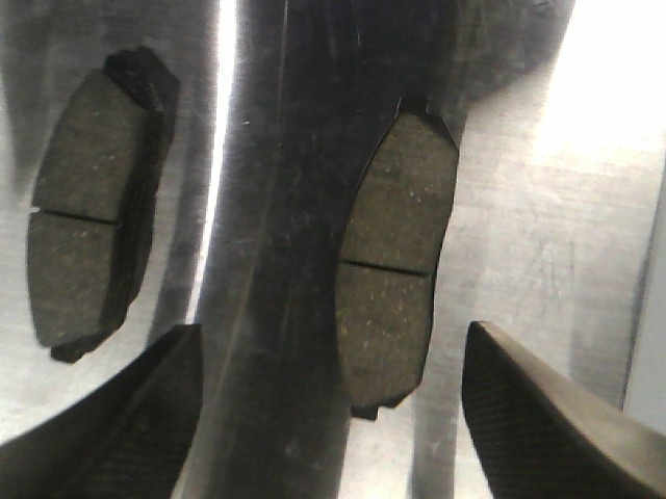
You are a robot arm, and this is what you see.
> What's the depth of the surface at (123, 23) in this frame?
211 mm.
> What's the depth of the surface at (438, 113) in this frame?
199 mm.
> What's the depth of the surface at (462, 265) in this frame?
202 mm.
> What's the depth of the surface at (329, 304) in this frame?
207 mm.
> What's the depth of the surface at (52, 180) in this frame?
205 mm.
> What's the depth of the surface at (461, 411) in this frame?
202 mm.
